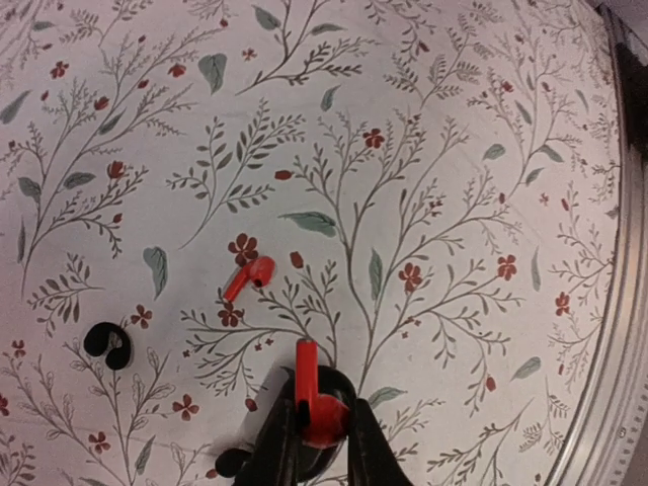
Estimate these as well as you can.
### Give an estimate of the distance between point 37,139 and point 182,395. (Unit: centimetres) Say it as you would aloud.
nineteen centimetres

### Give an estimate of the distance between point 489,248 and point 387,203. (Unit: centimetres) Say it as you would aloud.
eight centimetres

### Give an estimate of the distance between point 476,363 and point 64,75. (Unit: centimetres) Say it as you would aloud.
thirty-four centimetres

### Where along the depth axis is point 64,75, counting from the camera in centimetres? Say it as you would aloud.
eighteen centimetres

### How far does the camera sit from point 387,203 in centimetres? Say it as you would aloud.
twenty centimetres

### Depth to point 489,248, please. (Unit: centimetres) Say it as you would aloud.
twenty-one centimetres

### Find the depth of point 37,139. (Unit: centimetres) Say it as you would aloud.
seventeen centimetres

